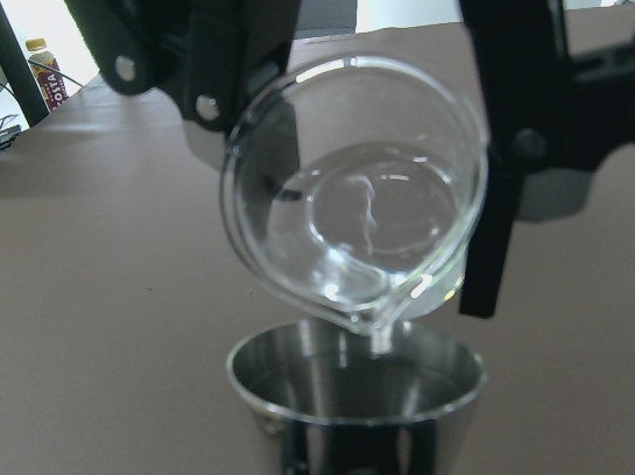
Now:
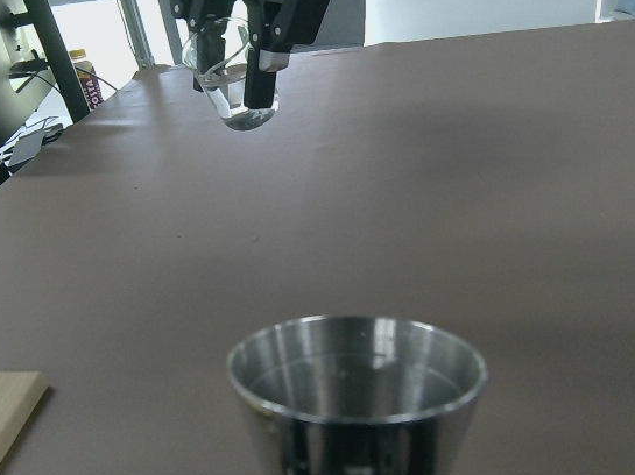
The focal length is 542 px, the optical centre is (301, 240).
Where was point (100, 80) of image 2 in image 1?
[62, 75]
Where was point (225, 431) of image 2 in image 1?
out of view
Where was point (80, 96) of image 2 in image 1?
[37, 95]
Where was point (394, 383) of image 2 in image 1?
moved
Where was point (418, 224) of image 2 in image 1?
hidden
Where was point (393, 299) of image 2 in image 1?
hidden
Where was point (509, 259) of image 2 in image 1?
[592, 326]
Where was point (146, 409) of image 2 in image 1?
out of view
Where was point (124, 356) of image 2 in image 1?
out of view
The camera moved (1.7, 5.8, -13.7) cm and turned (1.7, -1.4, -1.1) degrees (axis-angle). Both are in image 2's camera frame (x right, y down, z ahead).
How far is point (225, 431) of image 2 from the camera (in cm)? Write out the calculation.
Same point in image 1: out of view, so can't triangulate
Depth by eye ≈ 38.8 cm
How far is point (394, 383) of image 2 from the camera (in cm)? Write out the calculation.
Same point in image 1: it moved, so can't triangulate
Depth by eye ≈ 12.0 cm
